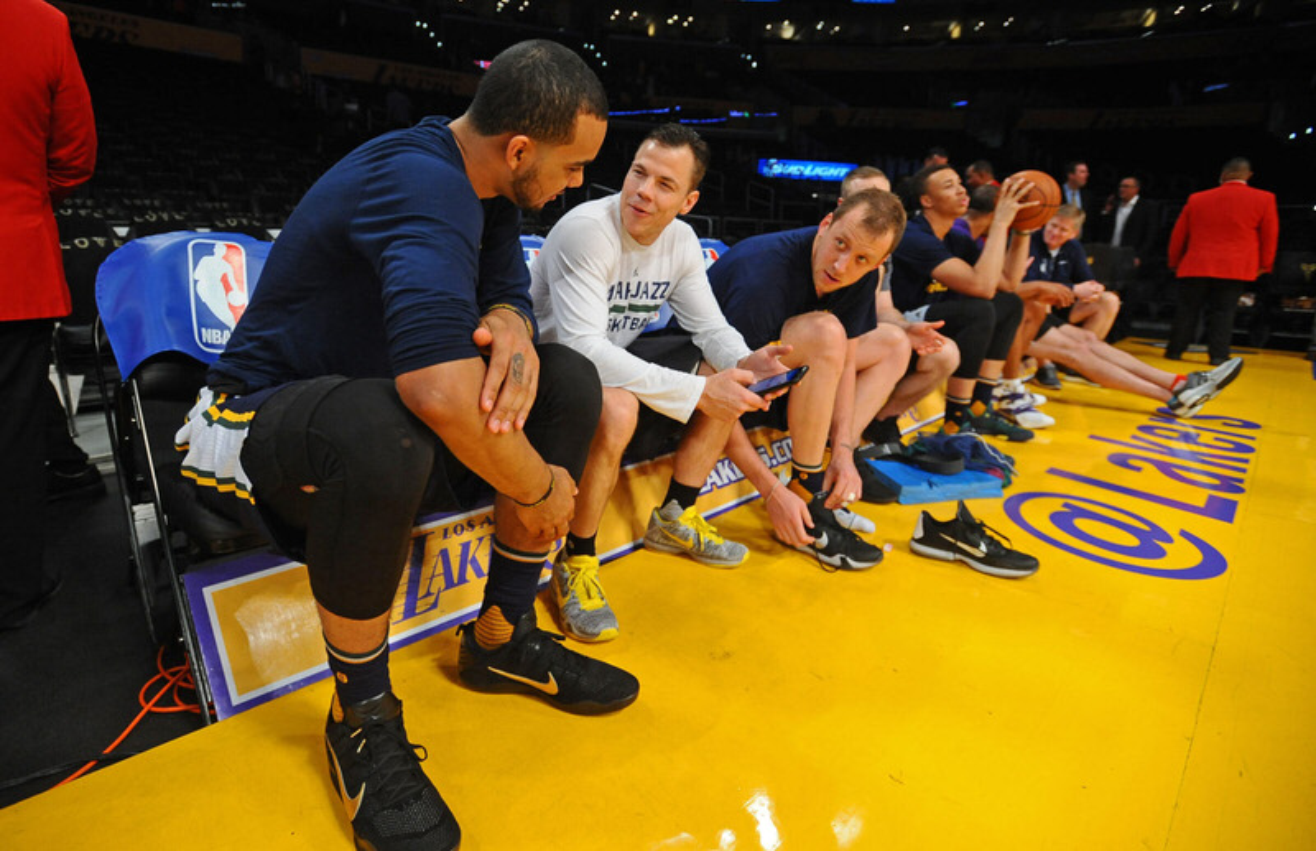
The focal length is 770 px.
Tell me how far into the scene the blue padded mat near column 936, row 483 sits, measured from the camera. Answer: 2.36 meters
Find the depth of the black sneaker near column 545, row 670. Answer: 1.30 meters
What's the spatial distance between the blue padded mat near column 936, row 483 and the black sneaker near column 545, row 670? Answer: 1.50 meters
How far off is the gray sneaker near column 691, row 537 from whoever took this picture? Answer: 1.82 meters
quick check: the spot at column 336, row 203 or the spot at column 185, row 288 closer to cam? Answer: the spot at column 336, row 203
